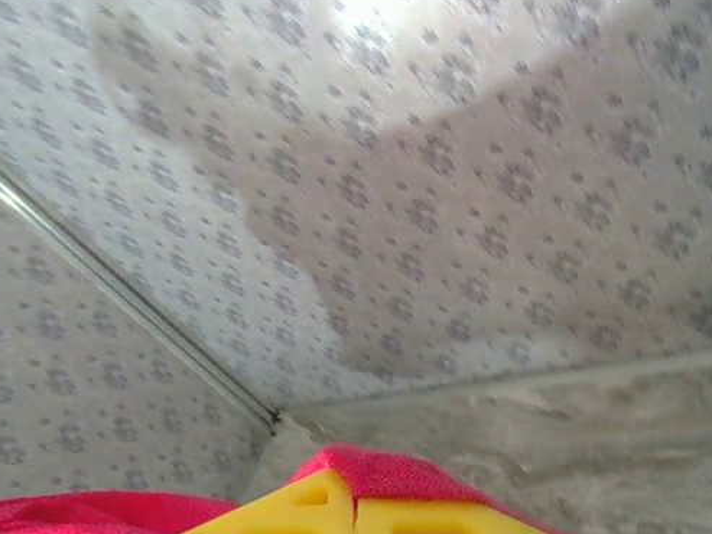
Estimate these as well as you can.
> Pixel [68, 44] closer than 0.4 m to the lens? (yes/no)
no
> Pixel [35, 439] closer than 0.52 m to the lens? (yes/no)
no
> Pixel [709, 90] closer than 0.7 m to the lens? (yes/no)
yes
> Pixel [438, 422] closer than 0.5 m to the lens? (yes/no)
no
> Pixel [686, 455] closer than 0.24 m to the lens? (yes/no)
no
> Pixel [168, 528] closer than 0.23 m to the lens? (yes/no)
no
